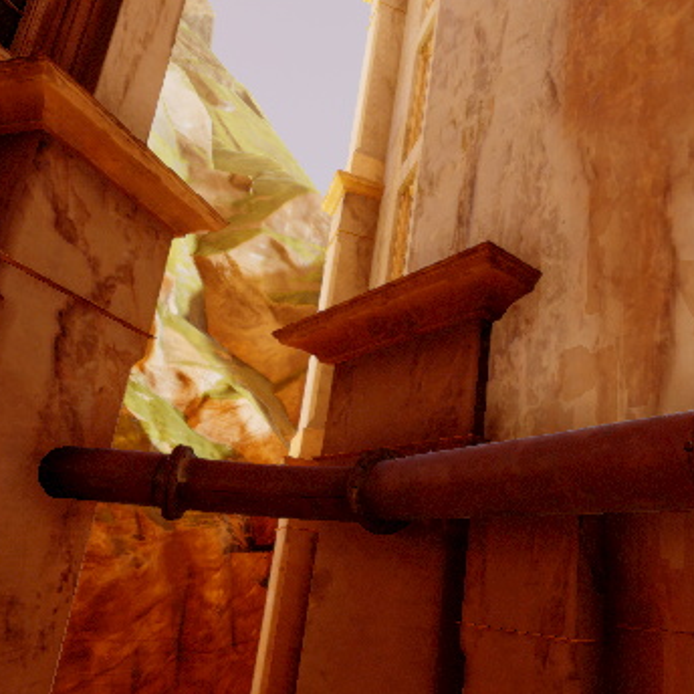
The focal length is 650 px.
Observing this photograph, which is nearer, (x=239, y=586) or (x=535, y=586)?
(x=535, y=586)

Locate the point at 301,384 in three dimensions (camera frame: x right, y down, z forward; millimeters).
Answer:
(-1344, 1336, 22332)

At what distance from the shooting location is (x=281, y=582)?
12.9 m

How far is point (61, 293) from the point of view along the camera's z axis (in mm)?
7065

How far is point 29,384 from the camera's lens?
22.0ft

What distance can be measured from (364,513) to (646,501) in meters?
2.74

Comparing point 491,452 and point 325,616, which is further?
point 325,616

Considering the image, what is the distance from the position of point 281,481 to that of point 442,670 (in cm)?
226

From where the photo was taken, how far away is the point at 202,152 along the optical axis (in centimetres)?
2607

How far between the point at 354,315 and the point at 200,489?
2.25 meters

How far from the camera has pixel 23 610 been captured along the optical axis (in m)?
6.50

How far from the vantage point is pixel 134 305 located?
7925mm

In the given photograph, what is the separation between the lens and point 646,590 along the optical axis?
376 centimetres

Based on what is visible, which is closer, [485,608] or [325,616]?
[485,608]

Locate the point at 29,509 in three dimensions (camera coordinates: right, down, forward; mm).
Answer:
(-2923, 1570, 6615)

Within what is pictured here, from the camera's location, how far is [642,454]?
10.1 feet

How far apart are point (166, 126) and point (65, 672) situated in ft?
61.8

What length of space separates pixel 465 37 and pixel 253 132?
1270 inches

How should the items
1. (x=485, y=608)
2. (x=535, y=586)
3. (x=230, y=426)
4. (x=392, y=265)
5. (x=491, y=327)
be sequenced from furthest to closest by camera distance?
(x=230, y=426) → (x=392, y=265) → (x=491, y=327) → (x=485, y=608) → (x=535, y=586)

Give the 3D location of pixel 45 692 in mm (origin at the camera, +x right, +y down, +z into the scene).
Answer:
(-2863, 3398, 6657)

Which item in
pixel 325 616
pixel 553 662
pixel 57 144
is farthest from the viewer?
pixel 57 144

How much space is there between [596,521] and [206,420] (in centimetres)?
1435

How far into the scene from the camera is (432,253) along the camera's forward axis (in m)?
7.02
